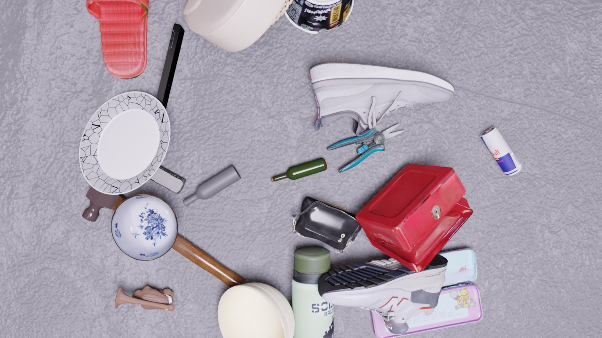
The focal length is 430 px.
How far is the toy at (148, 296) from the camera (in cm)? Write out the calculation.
Opposite edges: (116, 296), (172, 299)
Real size parallel to the image plane ≈ 10.3 cm
Size in pixels = √((172 − 116)² + (299 − 296)²) = 56 px
Distance = focal length × real size / size in pixels = 430 × 10.3 / 56 = 79.1 cm
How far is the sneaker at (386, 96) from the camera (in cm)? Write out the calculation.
Opposite edges: (313, 91), (454, 91)
Real size parallel to the image plane ≈ 25.4 cm
Size in pixels = 454 − 313 = 141 px
Distance = focal length × real size / size in pixels = 430 × 25.4 / 141 = 77.5 cm
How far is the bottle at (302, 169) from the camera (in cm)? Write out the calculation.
Opposite edges: (271, 179), (326, 163)
Real size parallel to the image plane ≈ 10.7 cm
Size in pixels = √((326 − 271)² + (179 − 163)²) = 57 px
Distance = focal length × real size / size in pixels = 430 × 10.7 / 57 = 80.7 cm
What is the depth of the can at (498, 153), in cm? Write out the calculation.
Opposite edges: (486, 129), (516, 173)
Real size parallel to the image plane ≈ 10.2 cm
Size in pixels = √((516 − 486)² + (173 − 129)²) = 53 px
Distance = focal length × real size / size in pixels = 430 × 10.2 / 53 = 82.8 cm
